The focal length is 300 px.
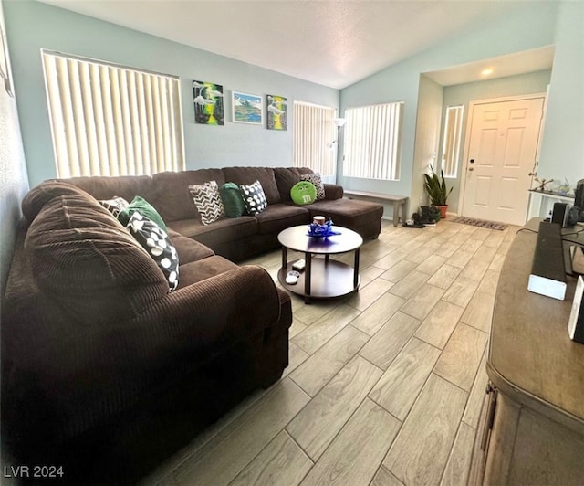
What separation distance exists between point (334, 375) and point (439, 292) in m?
1.42

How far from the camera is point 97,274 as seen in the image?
2.59 feet

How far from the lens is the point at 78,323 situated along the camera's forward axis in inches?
31.8

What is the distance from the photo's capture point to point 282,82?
425cm

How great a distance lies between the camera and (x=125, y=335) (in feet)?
2.82

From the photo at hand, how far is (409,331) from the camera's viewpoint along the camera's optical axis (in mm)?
1983

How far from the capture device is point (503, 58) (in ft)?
12.2

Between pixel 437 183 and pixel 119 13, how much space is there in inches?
191

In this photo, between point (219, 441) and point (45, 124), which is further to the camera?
point (45, 124)

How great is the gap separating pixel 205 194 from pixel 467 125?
182 inches

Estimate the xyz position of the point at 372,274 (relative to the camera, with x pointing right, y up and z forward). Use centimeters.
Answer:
(78, -30, 286)

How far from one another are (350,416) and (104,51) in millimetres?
3500

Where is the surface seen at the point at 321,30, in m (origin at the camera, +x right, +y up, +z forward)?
(0.33, 2.34, 3.25)

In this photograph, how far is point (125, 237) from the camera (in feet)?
3.27

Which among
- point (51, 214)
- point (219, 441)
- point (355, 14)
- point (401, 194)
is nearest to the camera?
point (51, 214)

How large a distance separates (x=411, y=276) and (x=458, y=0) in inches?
115

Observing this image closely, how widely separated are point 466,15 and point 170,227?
407 centimetres

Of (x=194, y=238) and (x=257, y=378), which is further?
(x=194, y=238)

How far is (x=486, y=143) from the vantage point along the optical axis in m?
4.91

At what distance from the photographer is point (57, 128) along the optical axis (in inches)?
103

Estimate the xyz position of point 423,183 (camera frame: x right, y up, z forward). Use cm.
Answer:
(229, 104, 512)

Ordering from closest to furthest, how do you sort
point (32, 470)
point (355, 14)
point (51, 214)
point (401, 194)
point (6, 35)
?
1. point (32, 470)
2. point (51, 214)
3. point (6, 35)
4. point (355, 14)
5. point (401, 194)

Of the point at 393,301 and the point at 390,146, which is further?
the point at 390,146
